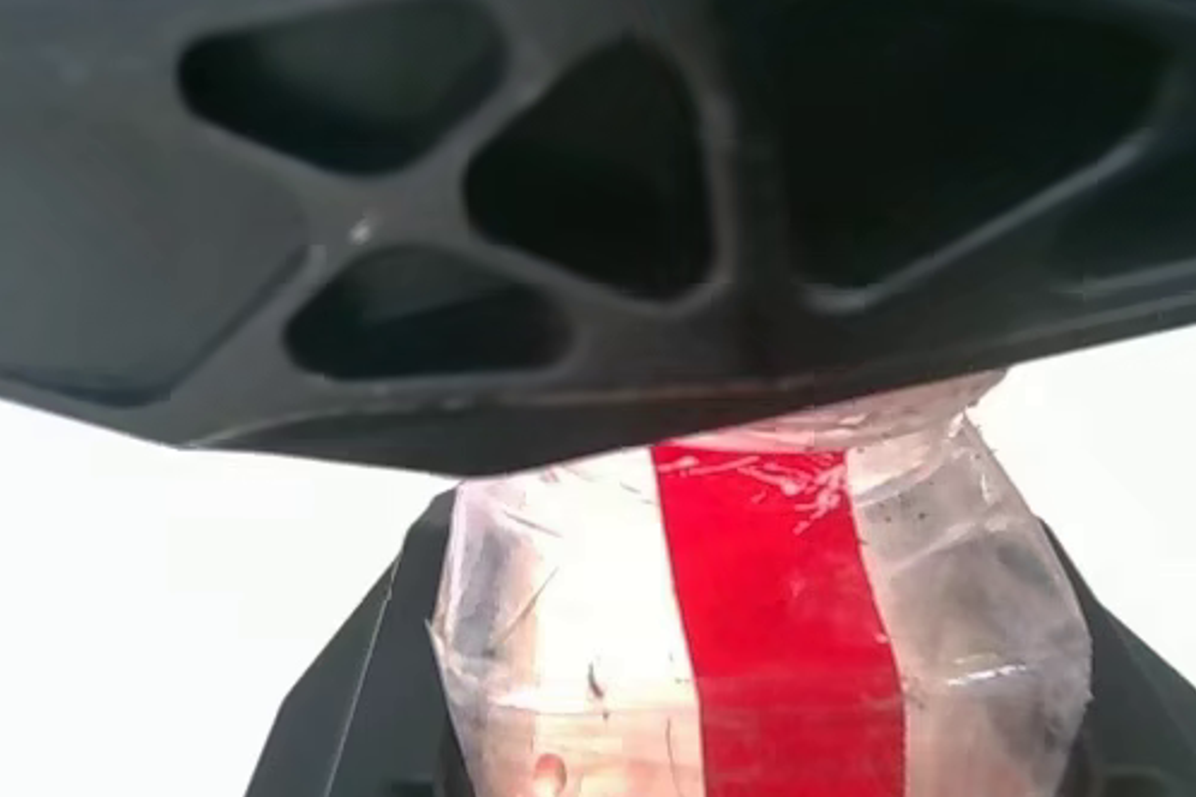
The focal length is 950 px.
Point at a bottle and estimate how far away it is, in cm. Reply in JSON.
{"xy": [769, 666], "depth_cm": 5.8}
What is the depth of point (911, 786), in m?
0.060
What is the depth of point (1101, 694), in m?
0.062
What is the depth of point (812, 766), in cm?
5.9
